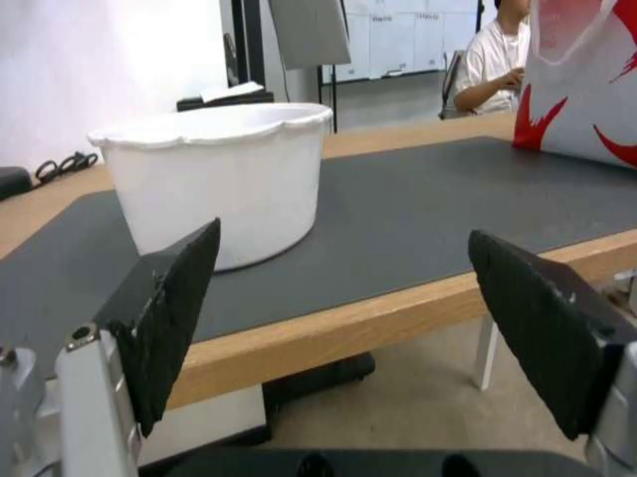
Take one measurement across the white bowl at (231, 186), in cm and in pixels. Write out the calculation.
True span ≈ 18.7 cm
Edge pixels: (120, 202), (318, 174)
Span in pixels = sqrt((318 - 120)^2 + (202 - 174)^2) = 200 px
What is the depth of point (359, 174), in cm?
54.0
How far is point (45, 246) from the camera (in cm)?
37.0
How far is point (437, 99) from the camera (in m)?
3.377
